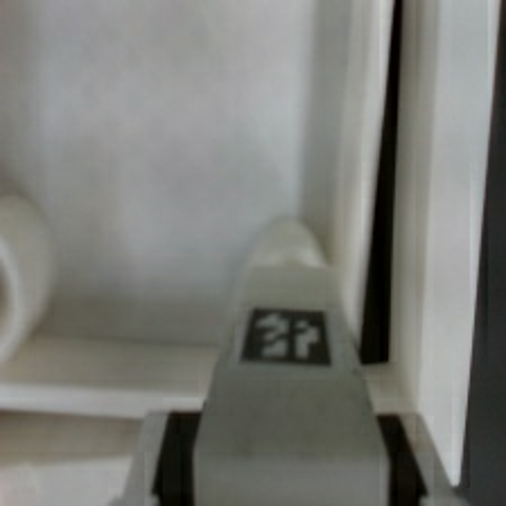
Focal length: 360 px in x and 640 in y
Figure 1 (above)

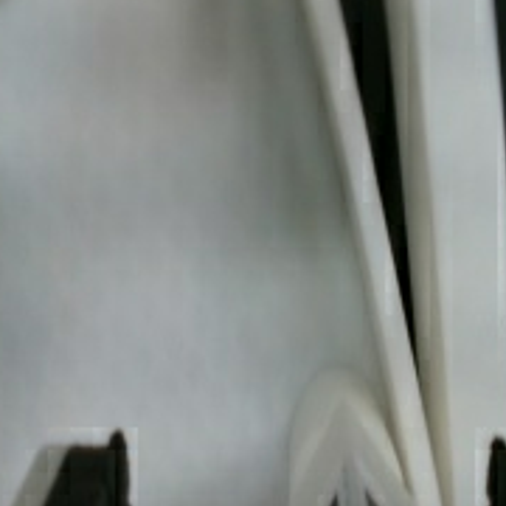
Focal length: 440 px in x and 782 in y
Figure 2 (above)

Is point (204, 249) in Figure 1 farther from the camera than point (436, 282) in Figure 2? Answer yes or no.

yes

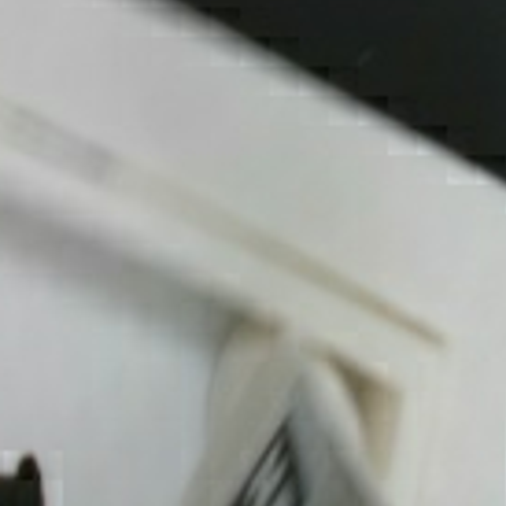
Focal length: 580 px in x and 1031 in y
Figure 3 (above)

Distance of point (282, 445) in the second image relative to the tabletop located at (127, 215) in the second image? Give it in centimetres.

around 6.6 cm

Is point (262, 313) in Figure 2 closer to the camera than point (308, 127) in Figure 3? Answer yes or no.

no

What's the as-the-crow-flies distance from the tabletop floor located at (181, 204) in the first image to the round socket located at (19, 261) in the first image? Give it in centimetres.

around 6.2 cm

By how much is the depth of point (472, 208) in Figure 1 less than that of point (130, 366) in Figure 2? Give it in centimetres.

2.2 cm

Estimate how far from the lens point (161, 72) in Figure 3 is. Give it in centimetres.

around 11.4 cm

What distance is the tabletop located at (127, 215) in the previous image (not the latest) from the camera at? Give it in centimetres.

around 14.6 cm

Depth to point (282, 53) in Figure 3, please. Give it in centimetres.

around 14.2 cm

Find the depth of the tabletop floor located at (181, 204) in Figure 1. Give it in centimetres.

around 15.1 cm

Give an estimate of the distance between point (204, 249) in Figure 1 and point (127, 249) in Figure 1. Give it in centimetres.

around 3.3 cm

